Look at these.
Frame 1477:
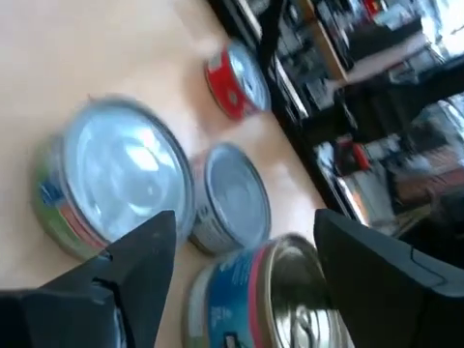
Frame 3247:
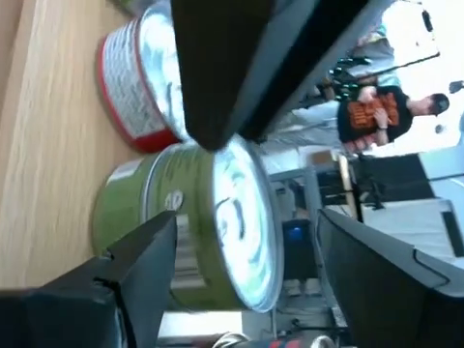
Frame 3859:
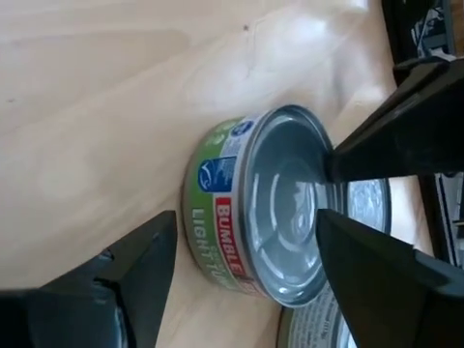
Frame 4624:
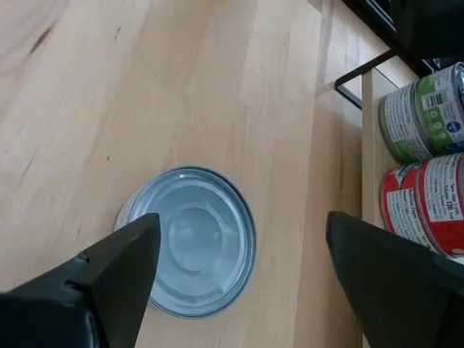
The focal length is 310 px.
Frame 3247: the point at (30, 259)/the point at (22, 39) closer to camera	point at (30, 259)
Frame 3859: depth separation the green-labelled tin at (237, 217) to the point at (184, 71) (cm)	2.3
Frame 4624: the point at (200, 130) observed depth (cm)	23.9
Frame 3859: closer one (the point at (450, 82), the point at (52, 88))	point at (52, 88)
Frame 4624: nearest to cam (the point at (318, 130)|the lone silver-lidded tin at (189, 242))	lone silver-lidded tin at (189, 242)
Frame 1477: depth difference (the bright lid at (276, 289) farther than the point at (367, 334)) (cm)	7.4
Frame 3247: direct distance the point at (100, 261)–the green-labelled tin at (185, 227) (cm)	5.1
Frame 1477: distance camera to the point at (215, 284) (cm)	17.6
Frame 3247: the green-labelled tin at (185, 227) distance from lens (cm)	11.8
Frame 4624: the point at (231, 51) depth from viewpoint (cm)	28.0
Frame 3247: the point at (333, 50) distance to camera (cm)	7.4
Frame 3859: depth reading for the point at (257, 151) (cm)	11.9
